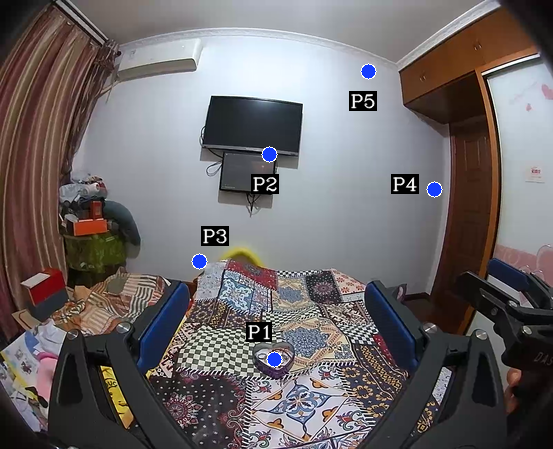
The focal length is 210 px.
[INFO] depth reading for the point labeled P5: 1.56 metres.
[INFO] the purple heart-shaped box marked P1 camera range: 0.43 metres.
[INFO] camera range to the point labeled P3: 1.64 metres.
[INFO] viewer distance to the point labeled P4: 1.79 metres.
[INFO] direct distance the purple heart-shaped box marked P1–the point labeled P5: 2.33 metres.
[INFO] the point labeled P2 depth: 1.54 metres.
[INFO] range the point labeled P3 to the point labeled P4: 2.42 metres.
